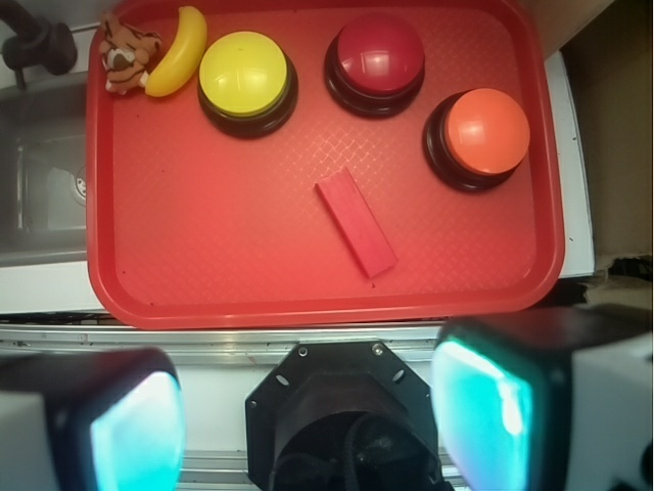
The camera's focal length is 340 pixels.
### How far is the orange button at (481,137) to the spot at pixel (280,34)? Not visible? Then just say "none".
19.8 centimetres

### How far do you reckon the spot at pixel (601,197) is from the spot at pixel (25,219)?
52.8 centimetres

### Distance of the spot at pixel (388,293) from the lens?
28.8 centimetres

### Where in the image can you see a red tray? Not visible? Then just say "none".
(306,297)

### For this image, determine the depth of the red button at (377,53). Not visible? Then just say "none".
26.1 centimetres

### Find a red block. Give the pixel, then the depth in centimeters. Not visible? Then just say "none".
(356,223), 27.7 centimetres

